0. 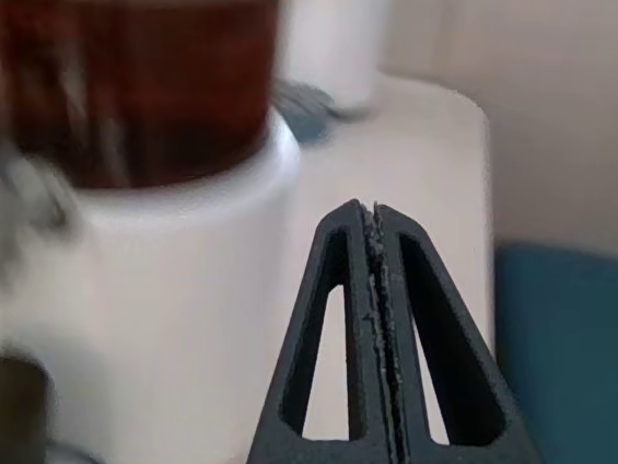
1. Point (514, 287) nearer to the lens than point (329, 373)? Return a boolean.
false
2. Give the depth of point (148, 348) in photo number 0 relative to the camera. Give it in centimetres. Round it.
39 cm
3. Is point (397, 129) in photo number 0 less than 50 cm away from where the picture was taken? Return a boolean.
false
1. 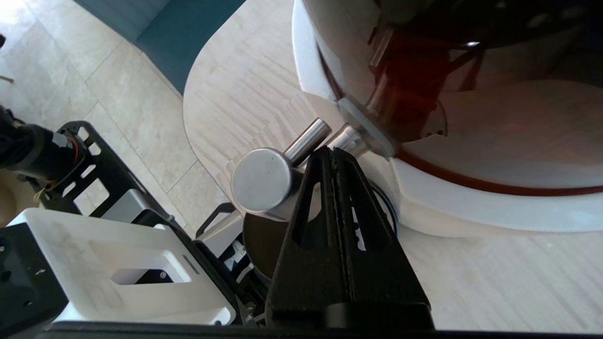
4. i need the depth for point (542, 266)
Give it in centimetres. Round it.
29 cm
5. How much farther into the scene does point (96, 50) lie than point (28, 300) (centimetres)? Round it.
157 cm
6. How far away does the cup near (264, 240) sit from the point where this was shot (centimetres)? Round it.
22 cm
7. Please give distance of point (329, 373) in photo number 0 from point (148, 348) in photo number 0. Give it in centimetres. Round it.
25 cm
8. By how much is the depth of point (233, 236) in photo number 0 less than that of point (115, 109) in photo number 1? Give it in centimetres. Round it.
127 cm
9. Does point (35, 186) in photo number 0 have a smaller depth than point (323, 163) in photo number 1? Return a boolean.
false
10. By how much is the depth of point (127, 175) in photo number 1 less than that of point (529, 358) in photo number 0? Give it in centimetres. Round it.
56 cm
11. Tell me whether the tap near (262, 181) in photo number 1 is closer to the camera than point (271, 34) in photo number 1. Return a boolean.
true
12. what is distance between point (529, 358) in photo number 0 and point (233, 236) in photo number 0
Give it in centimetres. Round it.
85 cm
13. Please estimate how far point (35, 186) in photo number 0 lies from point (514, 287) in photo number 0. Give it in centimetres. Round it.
109 cm
